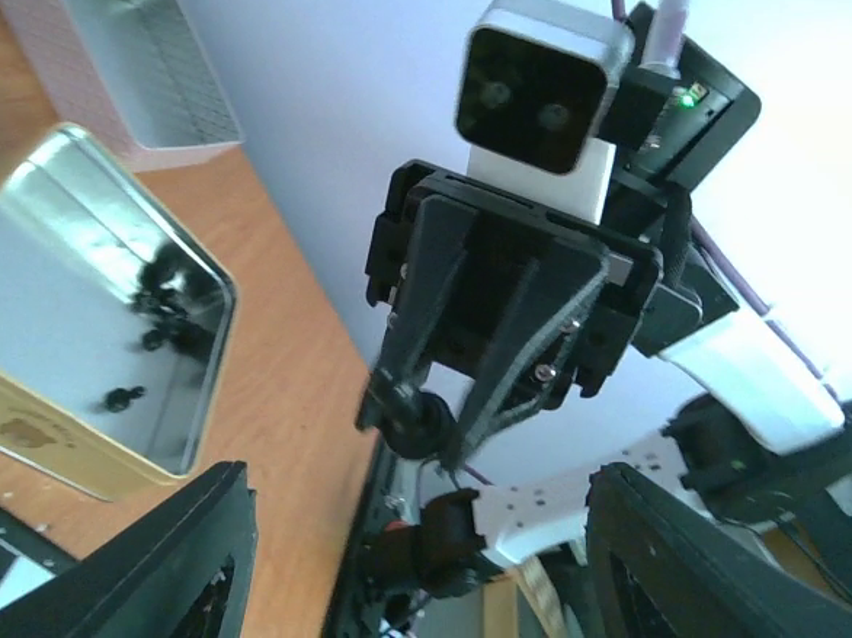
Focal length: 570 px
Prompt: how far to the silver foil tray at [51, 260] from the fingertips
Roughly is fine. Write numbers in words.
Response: Thirty-eight centimetres.

